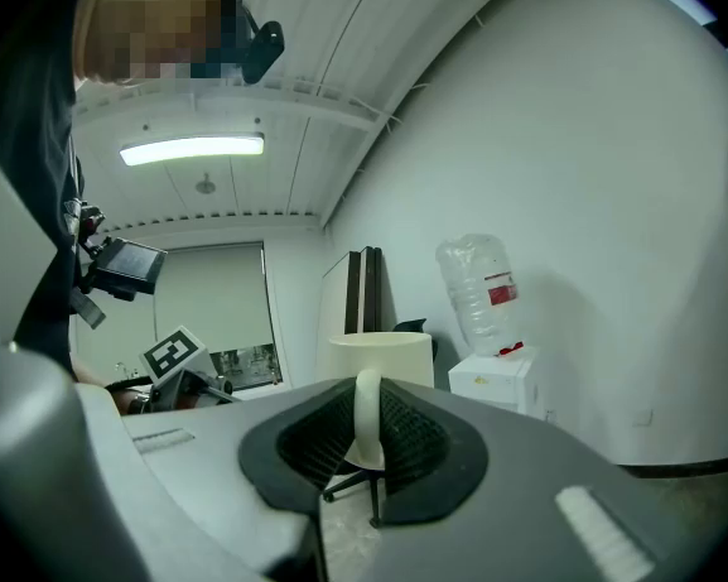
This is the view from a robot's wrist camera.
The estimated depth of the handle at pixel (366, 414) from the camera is 10.0 centimetres.
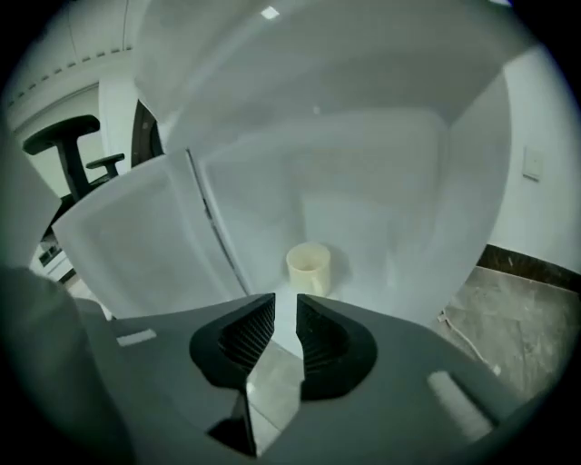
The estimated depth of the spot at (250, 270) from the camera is 25.7 centimetres.
